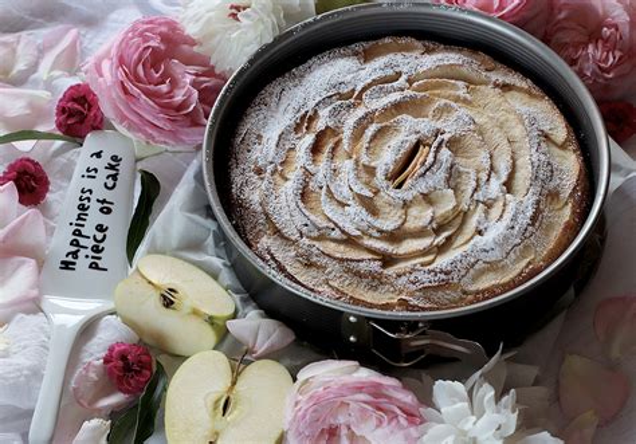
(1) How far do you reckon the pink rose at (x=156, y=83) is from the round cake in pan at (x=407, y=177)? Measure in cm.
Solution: approx 18.0 cm
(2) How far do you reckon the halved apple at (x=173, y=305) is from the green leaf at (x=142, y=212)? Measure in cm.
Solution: approx 9.3 cm
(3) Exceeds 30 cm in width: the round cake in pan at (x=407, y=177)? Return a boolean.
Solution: False
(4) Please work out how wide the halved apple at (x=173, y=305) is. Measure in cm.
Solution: Close to 6.9 cm.
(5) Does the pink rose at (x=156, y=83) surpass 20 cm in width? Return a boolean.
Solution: False
